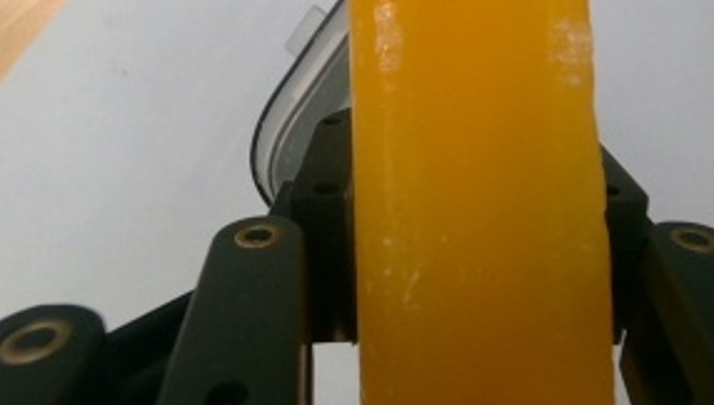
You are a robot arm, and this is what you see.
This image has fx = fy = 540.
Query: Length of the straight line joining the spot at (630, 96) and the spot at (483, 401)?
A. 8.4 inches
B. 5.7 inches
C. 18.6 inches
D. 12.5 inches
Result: A
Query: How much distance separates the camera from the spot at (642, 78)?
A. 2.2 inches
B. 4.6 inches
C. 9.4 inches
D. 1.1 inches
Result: C
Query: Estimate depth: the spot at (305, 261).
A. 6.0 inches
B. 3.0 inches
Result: B
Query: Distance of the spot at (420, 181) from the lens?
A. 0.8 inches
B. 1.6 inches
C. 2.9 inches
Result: C
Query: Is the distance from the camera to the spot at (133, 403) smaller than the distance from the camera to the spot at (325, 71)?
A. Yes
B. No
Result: A
